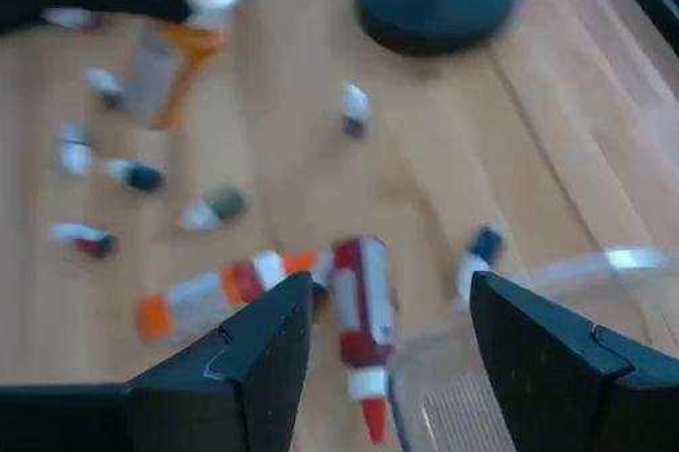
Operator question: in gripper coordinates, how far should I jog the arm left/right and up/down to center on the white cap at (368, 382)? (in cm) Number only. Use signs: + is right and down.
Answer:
(-0.6, 11.6)
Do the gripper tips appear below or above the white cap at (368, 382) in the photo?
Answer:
above
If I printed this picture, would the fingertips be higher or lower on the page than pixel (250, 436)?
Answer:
higher
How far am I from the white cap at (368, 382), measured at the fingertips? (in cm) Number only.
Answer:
15.6
